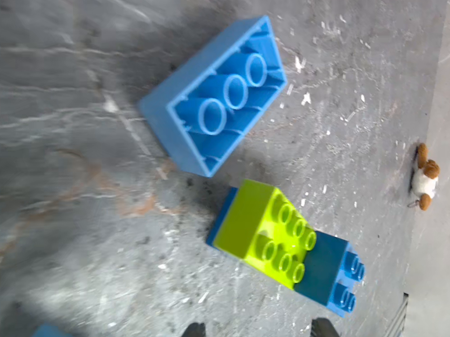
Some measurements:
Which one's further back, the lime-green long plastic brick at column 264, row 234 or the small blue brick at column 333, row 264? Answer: The small blue brick.
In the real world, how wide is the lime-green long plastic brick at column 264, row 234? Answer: About 0.030 m.
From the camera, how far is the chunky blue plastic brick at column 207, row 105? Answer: About 0.112 m.
